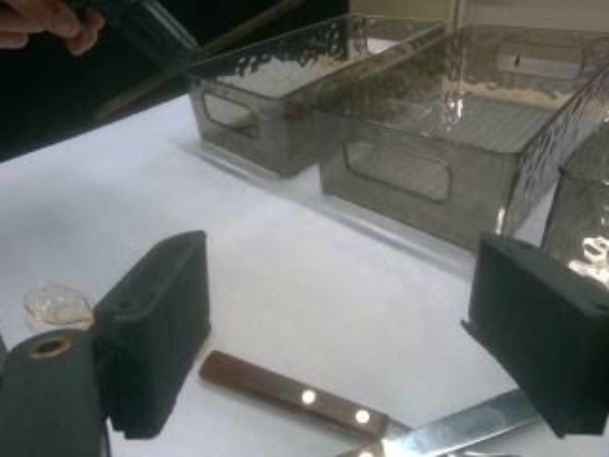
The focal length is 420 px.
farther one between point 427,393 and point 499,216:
Point 499,216
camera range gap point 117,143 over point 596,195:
282 mm
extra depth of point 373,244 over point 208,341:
53 mm
